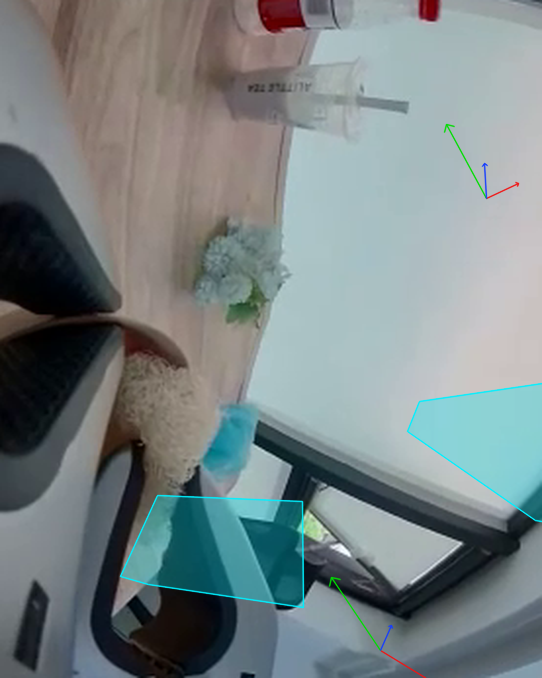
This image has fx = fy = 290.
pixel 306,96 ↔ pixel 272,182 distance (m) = 0.21
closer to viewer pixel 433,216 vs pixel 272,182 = pixel 272,182
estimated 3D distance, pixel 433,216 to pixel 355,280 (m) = 0.29
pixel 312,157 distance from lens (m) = 0.76
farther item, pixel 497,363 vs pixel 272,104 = pixel 497,363
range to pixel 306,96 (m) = 0.24
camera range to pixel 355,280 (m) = 0.84
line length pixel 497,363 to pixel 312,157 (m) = 0.81
